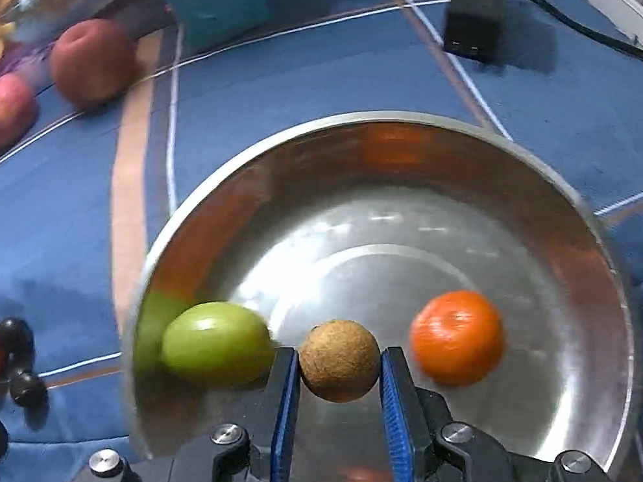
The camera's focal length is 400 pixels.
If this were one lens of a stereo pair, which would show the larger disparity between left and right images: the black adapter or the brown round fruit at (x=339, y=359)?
the brown round fruit
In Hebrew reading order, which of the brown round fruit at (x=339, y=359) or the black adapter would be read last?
the brown round fruit
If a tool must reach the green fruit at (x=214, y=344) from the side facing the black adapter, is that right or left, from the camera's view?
right
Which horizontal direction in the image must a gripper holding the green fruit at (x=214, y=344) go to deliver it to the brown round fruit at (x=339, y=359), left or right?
right
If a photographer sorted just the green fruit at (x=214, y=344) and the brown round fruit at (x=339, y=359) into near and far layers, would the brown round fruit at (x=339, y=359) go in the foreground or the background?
the foreground
